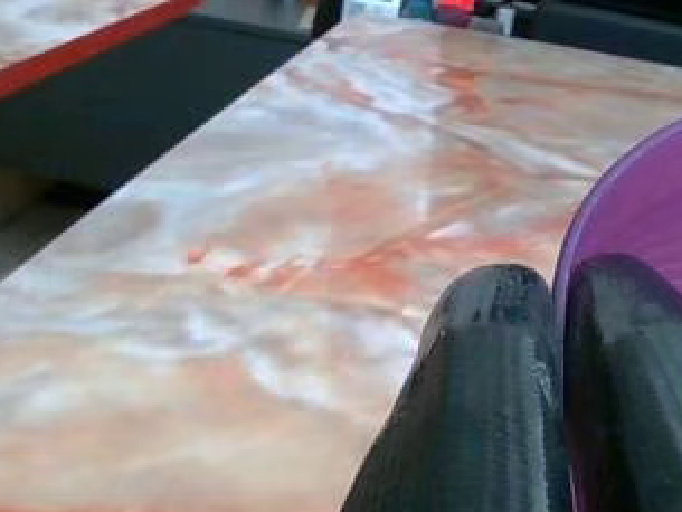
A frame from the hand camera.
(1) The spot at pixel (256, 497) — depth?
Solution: 0.287 m
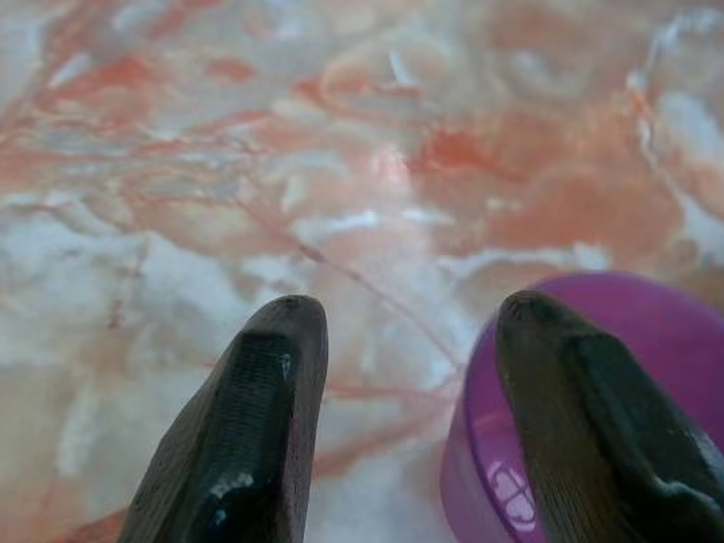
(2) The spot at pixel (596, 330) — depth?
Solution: 0.077 m
